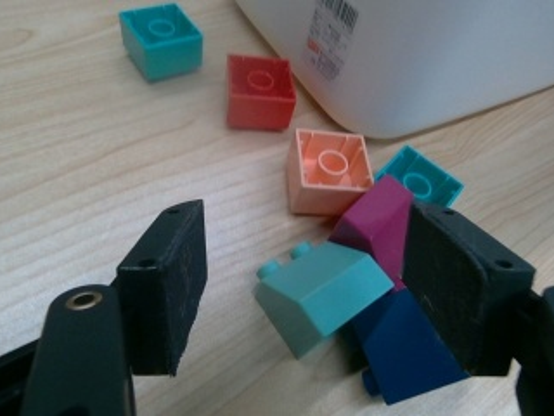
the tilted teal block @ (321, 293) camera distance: 0.101 meters
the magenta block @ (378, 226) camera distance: 0.135 meters
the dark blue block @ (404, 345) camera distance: 0.122 meters
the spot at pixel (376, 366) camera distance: 0.124 meters
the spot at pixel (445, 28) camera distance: 0.140 meters
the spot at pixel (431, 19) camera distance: 0.137 meters
